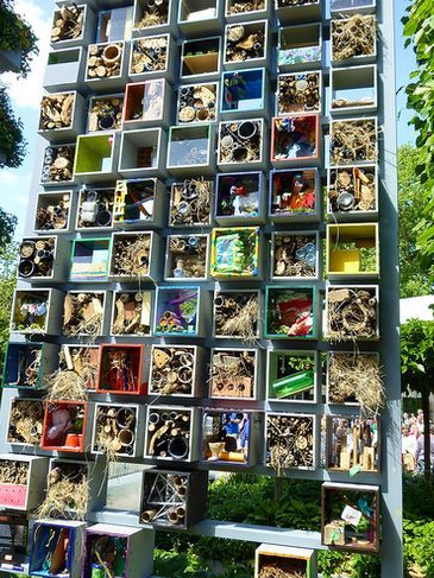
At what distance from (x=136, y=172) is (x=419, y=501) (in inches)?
226

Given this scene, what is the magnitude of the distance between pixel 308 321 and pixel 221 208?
1.10 m

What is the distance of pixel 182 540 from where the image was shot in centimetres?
633

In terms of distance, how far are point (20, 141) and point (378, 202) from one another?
977 cm

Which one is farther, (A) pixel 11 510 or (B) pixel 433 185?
(A) pixel 11 510

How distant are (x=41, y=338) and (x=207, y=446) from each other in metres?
1.74

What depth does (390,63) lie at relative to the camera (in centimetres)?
420

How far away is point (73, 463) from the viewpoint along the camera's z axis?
456cm

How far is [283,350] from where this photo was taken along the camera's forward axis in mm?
4151

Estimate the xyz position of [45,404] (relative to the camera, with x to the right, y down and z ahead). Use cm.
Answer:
(-135, 91, 459)

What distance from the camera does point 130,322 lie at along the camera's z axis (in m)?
4.54

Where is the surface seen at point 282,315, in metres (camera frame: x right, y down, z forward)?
(0.48, 0.19, 4.17)

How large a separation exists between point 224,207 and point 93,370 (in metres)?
1.67

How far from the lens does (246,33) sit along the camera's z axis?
4583 millimetres

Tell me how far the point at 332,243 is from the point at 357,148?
0.74m

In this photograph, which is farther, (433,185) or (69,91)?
(69,91)

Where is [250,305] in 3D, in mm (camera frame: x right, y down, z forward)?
(246, 121, 4238)

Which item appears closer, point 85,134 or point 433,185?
point 433,185

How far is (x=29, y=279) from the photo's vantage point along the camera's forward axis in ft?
15.9

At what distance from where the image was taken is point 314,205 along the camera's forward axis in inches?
162

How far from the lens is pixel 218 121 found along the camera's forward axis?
15.0ft
